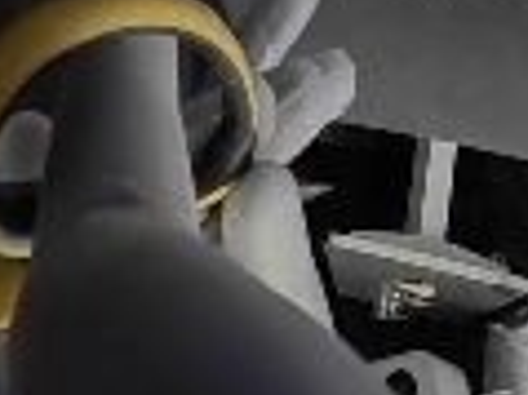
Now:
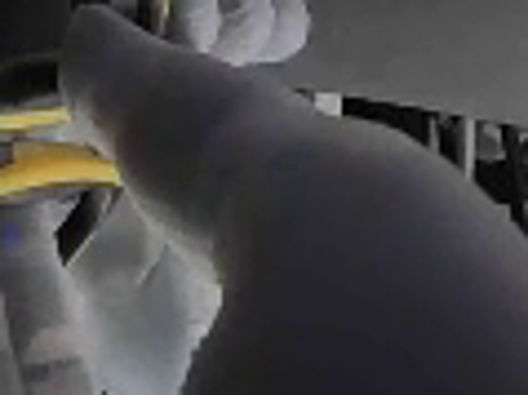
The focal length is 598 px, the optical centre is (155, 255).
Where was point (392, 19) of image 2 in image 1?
[518, 75]
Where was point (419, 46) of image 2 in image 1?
out of view
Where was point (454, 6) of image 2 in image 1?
out of view
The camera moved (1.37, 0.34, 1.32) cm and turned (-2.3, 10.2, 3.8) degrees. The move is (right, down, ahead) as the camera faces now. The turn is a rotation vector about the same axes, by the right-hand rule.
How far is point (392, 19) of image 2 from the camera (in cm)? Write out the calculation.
Same point in image 1: (518, 75)
Lens distortion: too large to triangulate
Depth by eye ≈ 50.3 cm
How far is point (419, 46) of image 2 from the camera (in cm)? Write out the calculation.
Same point in image 1: out of view, so can't triangulate
Depth by eye ≈ 53.6 cm
